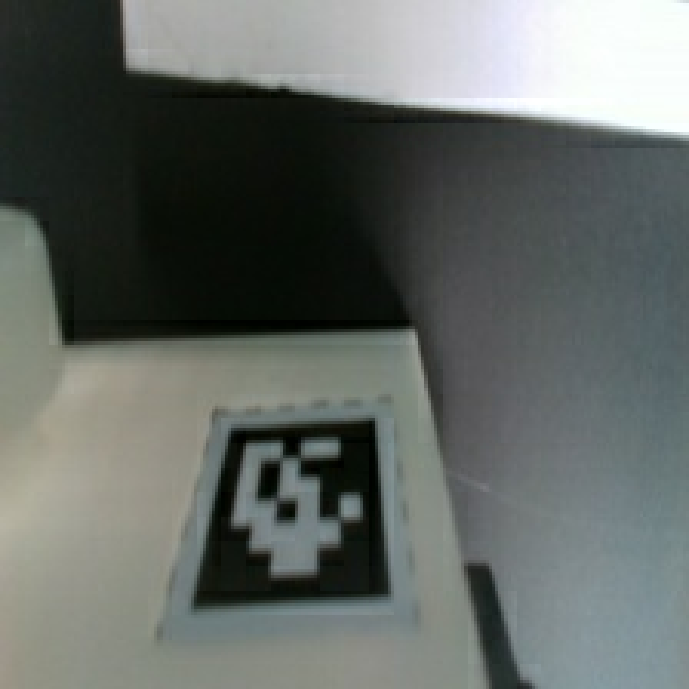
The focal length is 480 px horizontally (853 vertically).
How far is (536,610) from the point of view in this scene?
0.318 ft

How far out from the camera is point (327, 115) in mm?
74

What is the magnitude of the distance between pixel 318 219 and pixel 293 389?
0.016 meters

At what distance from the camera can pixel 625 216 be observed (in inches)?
3.10

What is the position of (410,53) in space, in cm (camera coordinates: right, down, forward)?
(0.9, -2.4, 7.2)

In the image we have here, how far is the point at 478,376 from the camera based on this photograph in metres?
0.085

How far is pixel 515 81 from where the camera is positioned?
0.073m

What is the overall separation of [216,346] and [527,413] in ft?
0.179

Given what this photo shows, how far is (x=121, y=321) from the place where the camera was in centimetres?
8.1

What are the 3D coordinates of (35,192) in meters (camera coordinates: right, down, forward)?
(-0.049, -0.013, 0.076)

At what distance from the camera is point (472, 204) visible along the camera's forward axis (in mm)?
78

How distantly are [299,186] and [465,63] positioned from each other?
2.7 centimetres

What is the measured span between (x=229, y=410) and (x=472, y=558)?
5.0 cm

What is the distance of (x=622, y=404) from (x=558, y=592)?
25 millimetres

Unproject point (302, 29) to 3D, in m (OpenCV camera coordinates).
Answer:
(-0.007, -0.025, 0.071)

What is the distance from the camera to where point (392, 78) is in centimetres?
7.3

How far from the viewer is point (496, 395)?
86 millimetres

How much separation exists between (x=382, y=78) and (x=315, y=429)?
0.031 m

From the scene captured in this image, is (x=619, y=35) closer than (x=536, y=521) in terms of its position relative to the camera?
Yes
